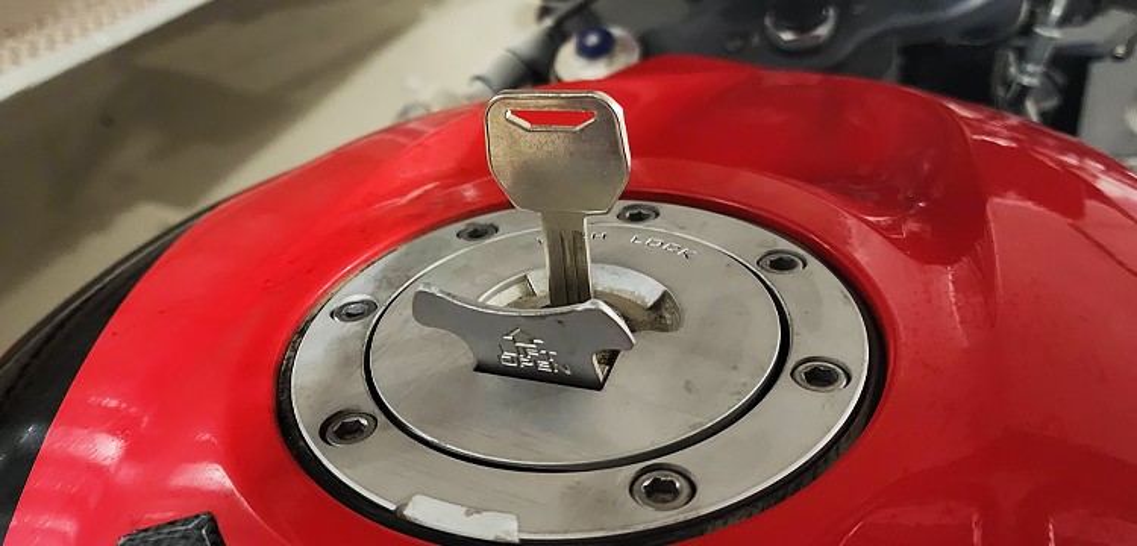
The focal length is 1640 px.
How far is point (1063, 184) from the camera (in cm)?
33.8
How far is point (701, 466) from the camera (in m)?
0.280
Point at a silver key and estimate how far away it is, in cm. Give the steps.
Pixel: (560, 173)
Edges: (546, 91), (581, 302)
Apparent span = √((581 − 546)² + (302 − 91)²) = 214 px
Real span ≈ 3.9 cm
Distance from the camera = focal length × real span / apparent span = 1640 × 3.9 / 214 = 29.9 cm
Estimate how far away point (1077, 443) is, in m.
0.275
